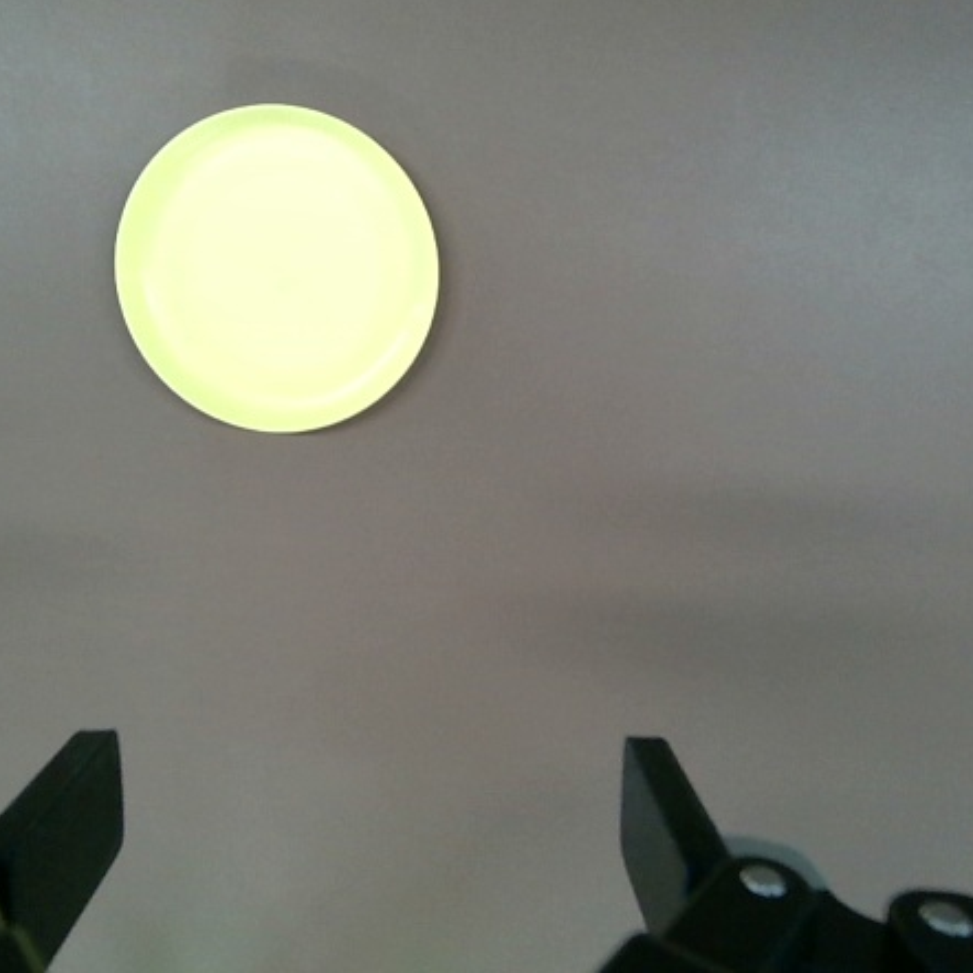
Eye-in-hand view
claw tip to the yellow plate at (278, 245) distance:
39 cm.
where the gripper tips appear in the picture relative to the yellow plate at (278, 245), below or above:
Below.
